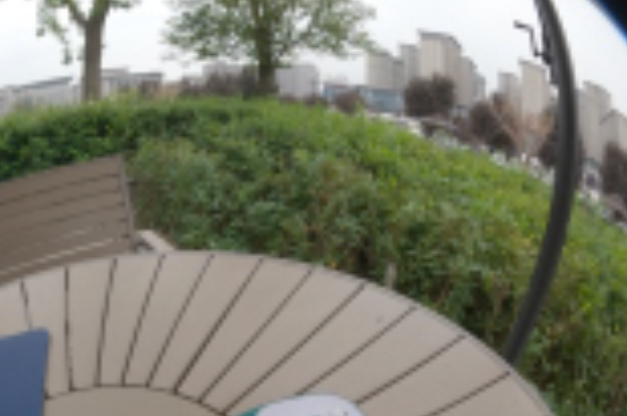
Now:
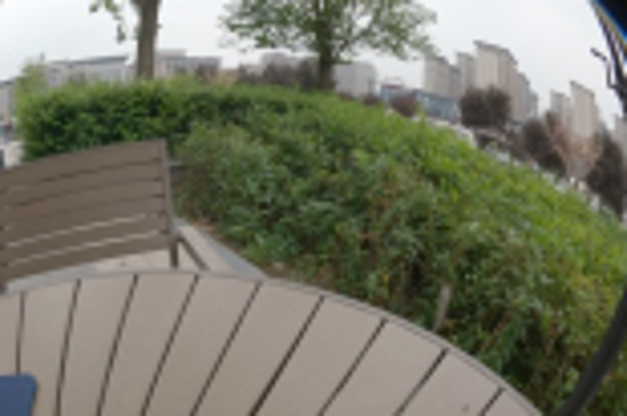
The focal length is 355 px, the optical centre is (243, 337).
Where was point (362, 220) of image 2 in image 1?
[306, 214]
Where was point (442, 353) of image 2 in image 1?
[361, 287]
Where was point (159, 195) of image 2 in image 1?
[120, 206]
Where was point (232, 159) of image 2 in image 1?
[180, 170]
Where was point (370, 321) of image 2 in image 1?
[300, 271]
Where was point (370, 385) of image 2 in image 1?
[301, 309]
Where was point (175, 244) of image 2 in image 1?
[137, 247]
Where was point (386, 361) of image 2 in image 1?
[314, 294]
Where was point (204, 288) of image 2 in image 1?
[169, 262]
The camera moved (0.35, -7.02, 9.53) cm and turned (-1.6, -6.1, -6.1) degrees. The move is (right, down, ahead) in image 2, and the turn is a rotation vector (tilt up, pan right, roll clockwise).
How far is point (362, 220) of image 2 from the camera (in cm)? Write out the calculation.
In image 1: (306, 214)
Lens distortion: too large to triangulate
Estimated depth ≈ 162.0 cm
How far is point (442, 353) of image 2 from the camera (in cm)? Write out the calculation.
In image 1: (361, 287)
Lens distortion: too large to triangulate
Estimated depth ≈ 30.3 cm
